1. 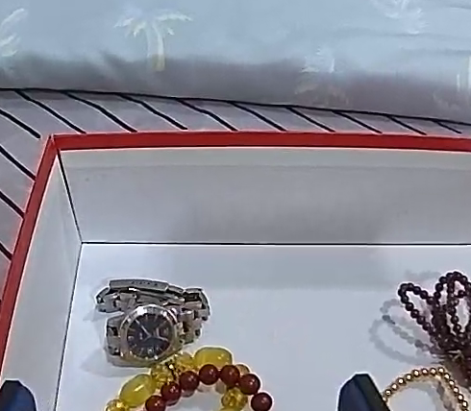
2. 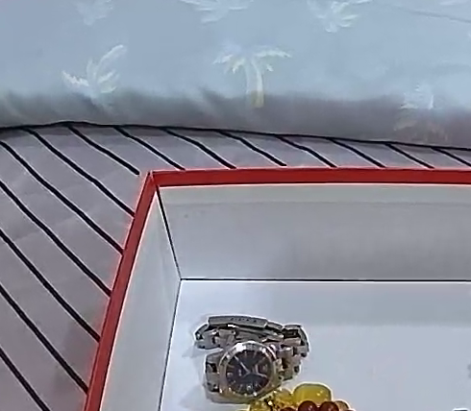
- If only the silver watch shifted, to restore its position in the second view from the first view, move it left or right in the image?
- Right.
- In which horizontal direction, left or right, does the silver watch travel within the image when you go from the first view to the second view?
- Right.
